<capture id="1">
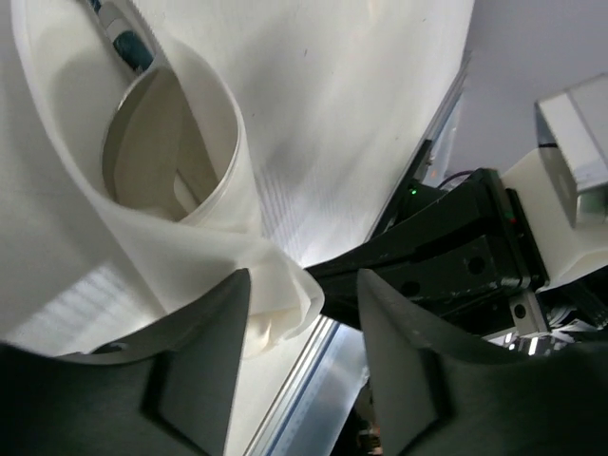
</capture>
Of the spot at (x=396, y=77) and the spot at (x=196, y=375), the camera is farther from the spot at (x=396, y=77).
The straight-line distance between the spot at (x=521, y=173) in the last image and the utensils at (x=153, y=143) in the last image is 163 millimeters.
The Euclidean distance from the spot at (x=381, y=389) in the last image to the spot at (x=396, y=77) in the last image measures 309 millimeters.
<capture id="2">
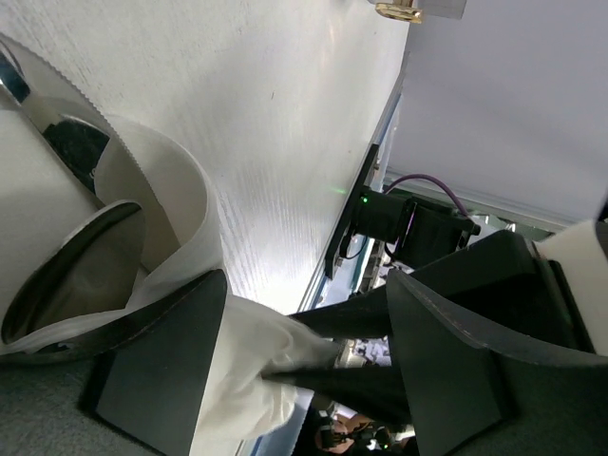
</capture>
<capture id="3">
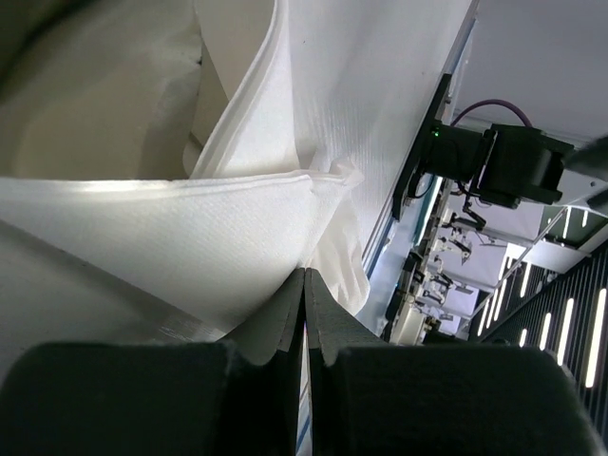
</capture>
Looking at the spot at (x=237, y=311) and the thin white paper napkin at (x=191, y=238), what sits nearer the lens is the thin white paper napkin at (x=191, y=238).
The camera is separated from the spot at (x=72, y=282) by 79 millimeters.
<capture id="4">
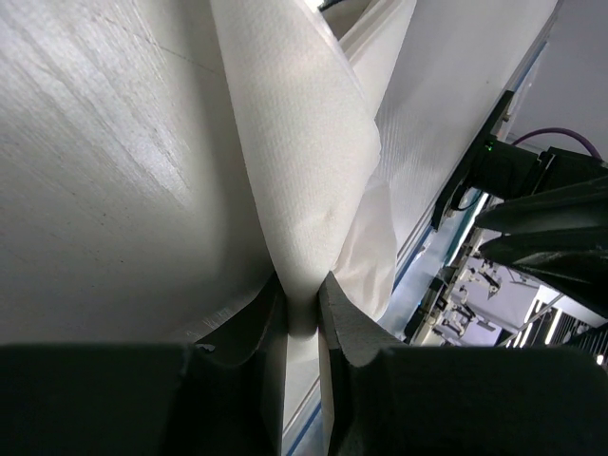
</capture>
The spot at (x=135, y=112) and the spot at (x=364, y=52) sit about 68 millimeters from each other.
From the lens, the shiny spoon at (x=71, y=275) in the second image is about 92 millimeters away.
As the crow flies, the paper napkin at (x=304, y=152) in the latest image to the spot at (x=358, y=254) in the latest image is 88 millimeters.
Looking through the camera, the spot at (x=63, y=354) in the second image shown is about 69 millimeters away.
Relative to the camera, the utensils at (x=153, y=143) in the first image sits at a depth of 126 millimeters.
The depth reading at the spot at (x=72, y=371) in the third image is 33 millimeters.
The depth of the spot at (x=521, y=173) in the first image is 174 millimeters.
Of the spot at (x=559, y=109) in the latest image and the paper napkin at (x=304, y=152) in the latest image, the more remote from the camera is the spot at (x=559, y=109) in the latest image.
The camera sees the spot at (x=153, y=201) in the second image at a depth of 111 millimeters.
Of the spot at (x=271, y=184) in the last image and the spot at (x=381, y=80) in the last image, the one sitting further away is the spot at (x=381, y=80) in the last image.
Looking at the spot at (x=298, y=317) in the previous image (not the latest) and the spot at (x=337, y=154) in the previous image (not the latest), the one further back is the spot at (x=337, y=154) in the previous image (not the latest).
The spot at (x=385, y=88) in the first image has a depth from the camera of 325 millimeters.
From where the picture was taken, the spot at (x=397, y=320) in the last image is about 631 millimeters away.
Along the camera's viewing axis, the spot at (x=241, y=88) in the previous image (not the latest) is 85 millimeters out.
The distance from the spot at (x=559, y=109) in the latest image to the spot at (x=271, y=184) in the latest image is 825 millimeters.
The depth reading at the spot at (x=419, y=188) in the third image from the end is 826 millimeters.
